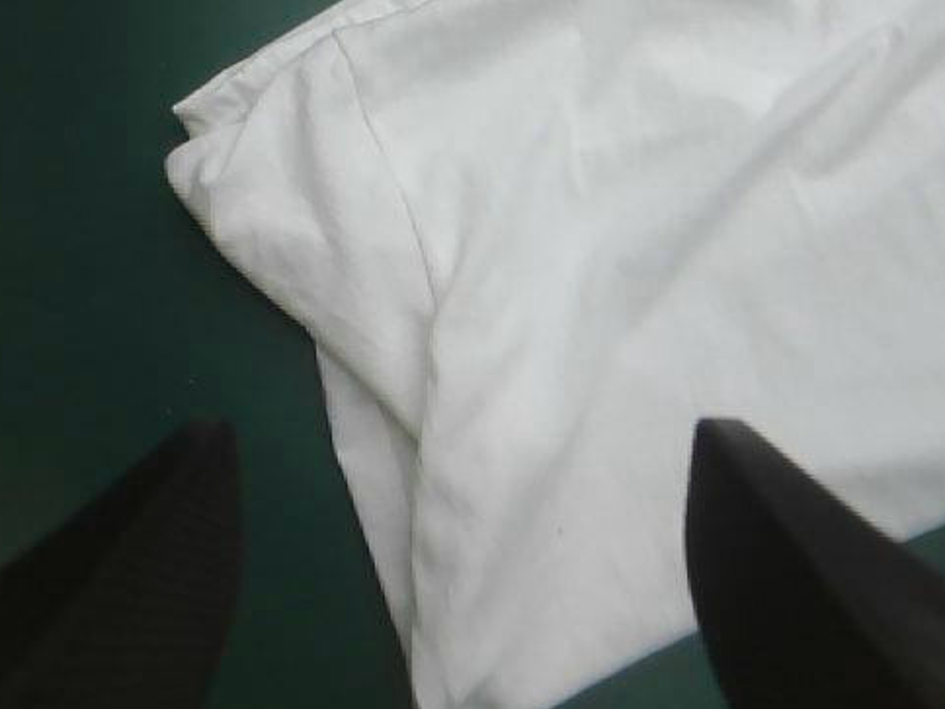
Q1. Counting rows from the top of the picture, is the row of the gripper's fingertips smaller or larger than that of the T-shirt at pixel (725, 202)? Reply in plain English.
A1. The row number is larger for the gripper's fingertips.

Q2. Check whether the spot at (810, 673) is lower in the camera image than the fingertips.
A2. Yes.

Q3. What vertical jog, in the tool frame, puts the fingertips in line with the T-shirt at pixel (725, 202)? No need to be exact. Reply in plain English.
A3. The TCP, moving up or down in gripper coordinates to center on the T-shirt at pixel (725, 202), needs to go 6 cm down.

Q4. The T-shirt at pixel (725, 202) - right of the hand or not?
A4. yes

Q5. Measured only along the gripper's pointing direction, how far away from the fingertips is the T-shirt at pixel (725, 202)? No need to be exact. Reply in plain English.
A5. In the pointing direction, the distance still to close between the jaws and the T-shirt at pixel (725, 202) is 27 cm.

